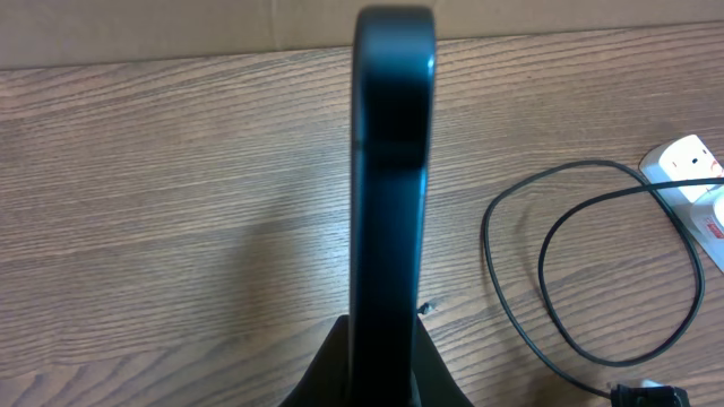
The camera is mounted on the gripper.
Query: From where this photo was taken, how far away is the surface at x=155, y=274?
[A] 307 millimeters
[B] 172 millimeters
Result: A
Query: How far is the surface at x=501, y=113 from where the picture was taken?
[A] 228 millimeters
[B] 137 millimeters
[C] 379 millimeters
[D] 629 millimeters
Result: C
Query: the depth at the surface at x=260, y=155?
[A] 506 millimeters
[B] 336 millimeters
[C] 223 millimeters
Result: B
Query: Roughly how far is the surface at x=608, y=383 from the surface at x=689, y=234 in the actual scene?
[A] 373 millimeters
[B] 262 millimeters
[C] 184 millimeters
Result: C
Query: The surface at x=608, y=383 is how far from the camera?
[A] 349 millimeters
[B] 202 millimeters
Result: A
